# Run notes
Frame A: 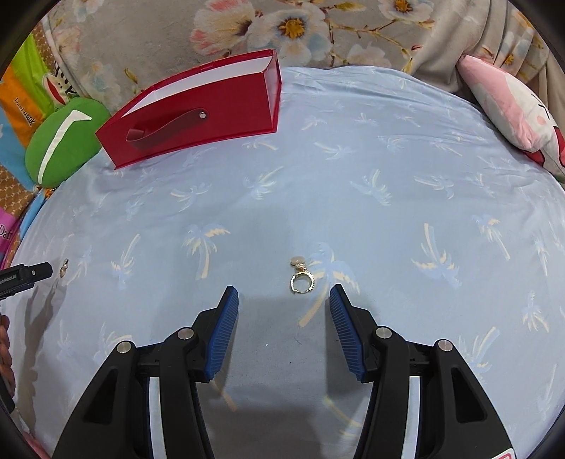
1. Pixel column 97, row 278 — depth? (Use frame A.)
6.2 inches
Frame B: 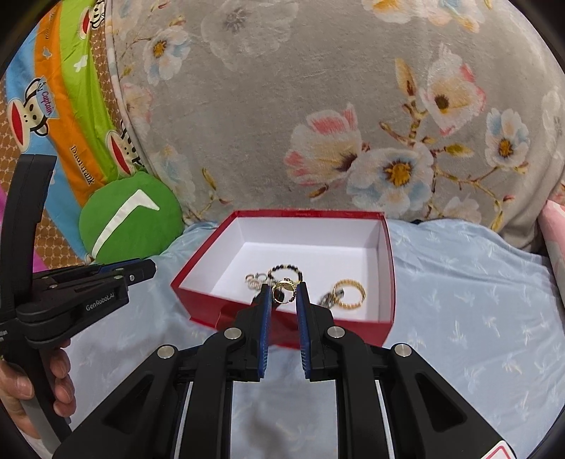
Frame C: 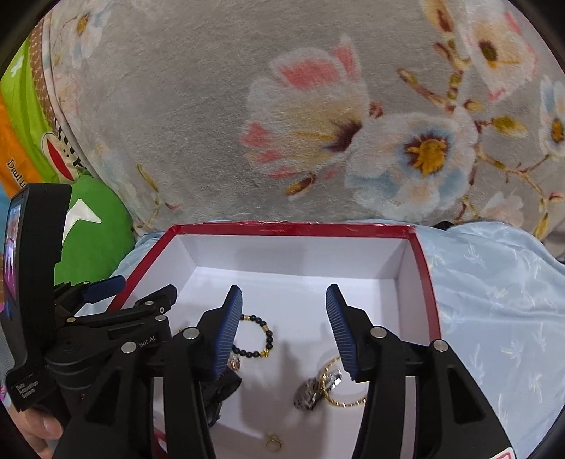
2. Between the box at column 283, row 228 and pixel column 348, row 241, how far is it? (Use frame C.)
3.0 inches
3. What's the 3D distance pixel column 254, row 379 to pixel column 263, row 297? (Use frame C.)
4.4 inches
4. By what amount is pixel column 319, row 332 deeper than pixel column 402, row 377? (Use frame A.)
2.5 inches
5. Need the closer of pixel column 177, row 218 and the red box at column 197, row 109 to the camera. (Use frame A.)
Pixel column 177, row 218
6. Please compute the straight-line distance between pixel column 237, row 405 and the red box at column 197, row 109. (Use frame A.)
12.7 inches
